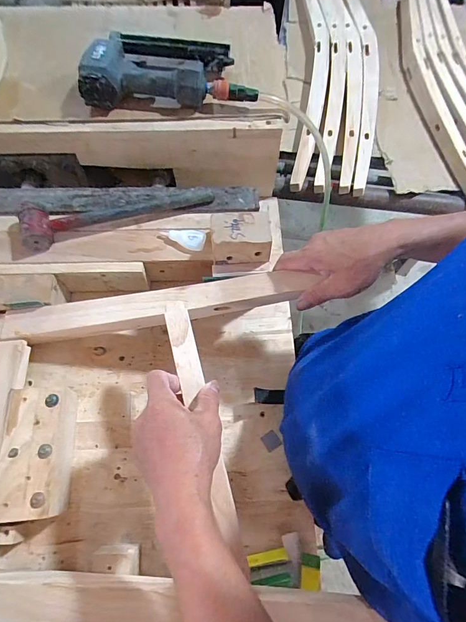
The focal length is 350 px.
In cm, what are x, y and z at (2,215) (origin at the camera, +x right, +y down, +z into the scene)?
(-39.3, -16.3, 59.4)

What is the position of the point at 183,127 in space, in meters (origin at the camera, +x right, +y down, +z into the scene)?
(-0.084, -0.310, 0.591)

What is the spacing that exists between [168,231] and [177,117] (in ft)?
0.634

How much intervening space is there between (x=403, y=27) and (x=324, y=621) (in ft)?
4.934

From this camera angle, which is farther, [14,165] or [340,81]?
[340,81]

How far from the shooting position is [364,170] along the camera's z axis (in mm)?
952

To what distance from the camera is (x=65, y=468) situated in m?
0.469

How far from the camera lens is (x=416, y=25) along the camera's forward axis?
43.95 inches

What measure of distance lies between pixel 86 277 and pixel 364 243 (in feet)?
1.430

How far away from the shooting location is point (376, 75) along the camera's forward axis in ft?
3.452

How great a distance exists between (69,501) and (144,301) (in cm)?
31.4

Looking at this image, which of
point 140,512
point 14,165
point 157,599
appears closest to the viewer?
point 157,599

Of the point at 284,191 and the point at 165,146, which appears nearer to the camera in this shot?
the point at 165,146

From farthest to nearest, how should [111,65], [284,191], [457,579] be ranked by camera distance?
1. [284,191]
2. [111,65]
3. [457,579]

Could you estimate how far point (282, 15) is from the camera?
3.674 ft

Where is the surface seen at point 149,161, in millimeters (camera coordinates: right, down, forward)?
(-155, -277, 648)

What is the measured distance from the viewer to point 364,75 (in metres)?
1.021

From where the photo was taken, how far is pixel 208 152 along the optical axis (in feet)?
2.085

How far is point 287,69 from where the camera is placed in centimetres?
110.9

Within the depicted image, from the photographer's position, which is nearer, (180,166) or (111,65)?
(111,65)

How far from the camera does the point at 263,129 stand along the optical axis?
1.976ft

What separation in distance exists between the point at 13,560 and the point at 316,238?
594 millimetres

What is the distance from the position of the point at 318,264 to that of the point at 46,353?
0.469 meters
